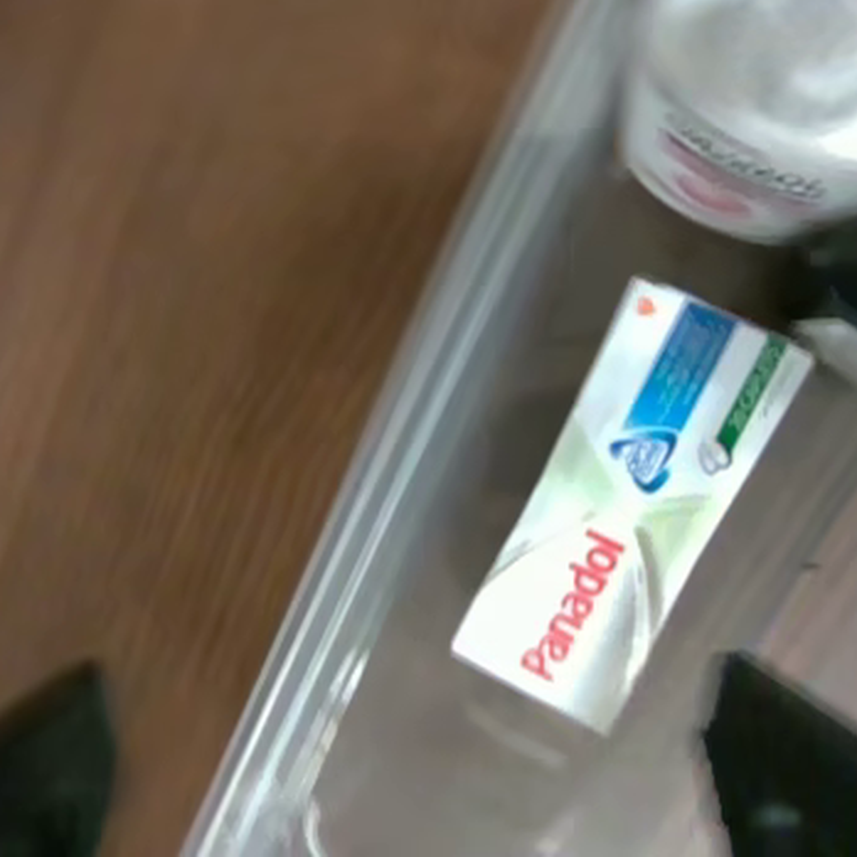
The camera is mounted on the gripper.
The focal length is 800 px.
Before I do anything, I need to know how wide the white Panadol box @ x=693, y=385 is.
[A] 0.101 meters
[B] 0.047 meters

[B] 0.047 meters

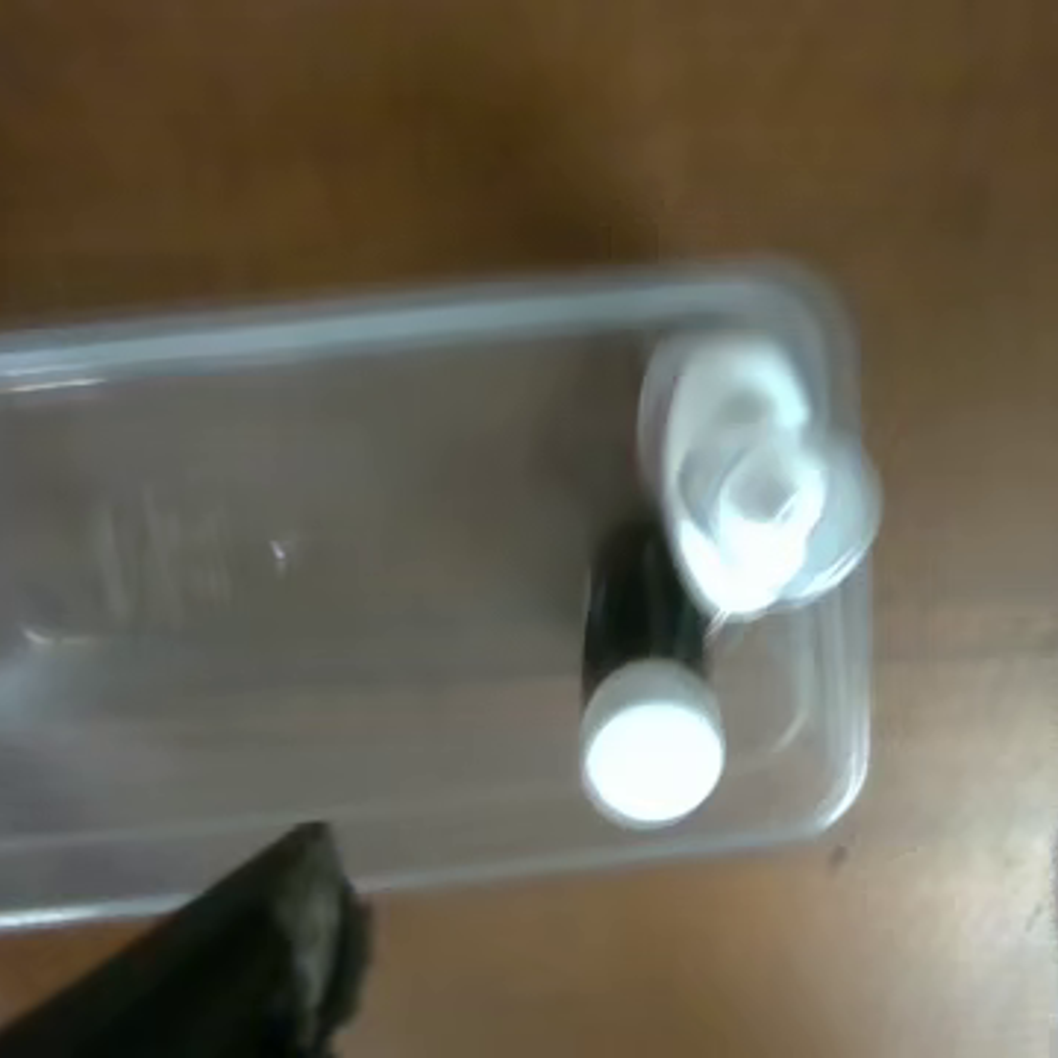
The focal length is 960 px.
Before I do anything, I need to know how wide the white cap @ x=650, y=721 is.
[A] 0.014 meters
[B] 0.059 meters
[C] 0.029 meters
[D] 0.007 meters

[C] 0.029 meters

